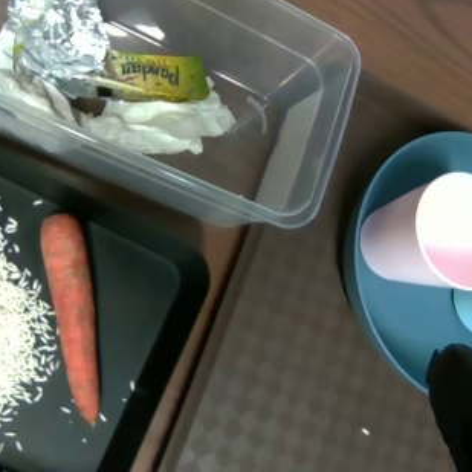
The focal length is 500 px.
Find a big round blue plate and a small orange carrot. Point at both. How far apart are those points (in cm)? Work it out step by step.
Big round blue plate: pixel (407, 312), depth ≈ 38.8 cm
Small orange carrot: pixel (63, 243), depth ≈ 30.9 cm
Difference across the image ≈ 25.5 cm
Depth difference = 38.8 - 30.9 = 7.9 cm
Distance = sqrt(difference across the image^2 + depth difference^2) = sqrt(25.5^2 + 7.9^2) = 26.7 cm
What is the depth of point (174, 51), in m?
0.371
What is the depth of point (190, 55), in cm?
37.2
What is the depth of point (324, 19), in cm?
42.7
